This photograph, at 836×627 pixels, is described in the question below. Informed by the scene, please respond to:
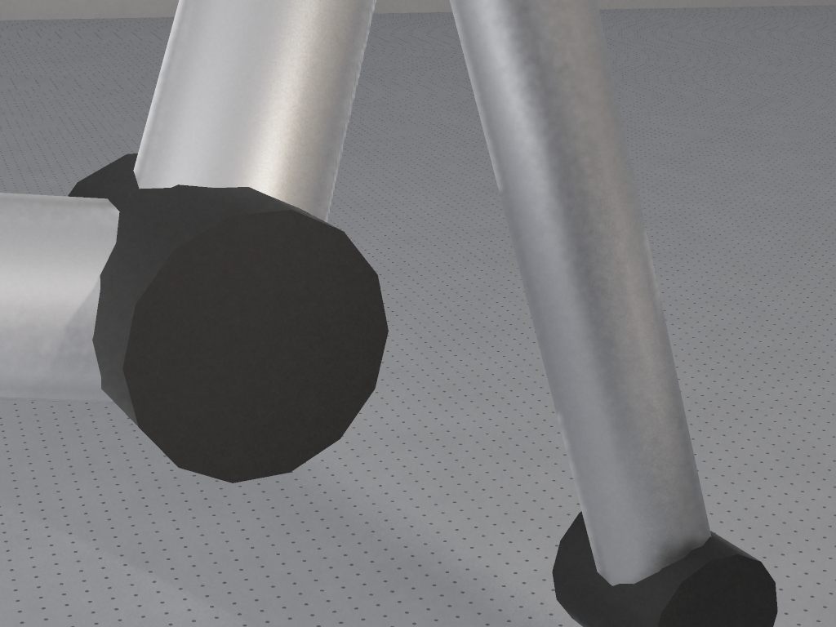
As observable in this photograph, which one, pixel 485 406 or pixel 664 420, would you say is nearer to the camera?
pixel 664 420

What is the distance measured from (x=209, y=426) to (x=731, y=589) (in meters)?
0.267

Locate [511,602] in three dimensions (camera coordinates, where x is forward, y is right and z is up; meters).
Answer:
(0.720, 0.045, -0.139)

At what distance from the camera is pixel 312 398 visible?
286 mm

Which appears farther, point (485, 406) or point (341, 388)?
point (485, 406)

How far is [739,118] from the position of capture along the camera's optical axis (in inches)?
77.54

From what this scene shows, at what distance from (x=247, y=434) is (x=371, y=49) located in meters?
2.278

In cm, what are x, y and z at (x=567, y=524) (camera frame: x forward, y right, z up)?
(80.3, 8.0, -11.3)

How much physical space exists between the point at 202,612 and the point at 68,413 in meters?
0.272

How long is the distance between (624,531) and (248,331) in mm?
240

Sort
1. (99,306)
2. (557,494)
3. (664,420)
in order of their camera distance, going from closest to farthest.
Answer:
(99,306) < (664,420) < (557,494)

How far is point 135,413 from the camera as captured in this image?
0.880 feet

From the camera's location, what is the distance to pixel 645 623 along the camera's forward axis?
0.485 meters

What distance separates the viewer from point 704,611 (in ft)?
1.604

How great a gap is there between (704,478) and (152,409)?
637 millimetres

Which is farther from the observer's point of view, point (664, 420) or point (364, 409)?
point (364, 409)

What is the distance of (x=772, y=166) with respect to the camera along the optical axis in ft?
5.532

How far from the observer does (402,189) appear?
1539 millimetres

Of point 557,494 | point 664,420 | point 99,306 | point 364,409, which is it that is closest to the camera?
point 99,306

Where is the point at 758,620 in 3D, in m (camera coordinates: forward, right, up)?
(0.503, 0.114, -0.103)

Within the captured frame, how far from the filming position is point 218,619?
69.9 centimetres

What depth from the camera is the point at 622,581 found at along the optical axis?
1.628 feet

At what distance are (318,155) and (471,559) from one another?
1.606ft
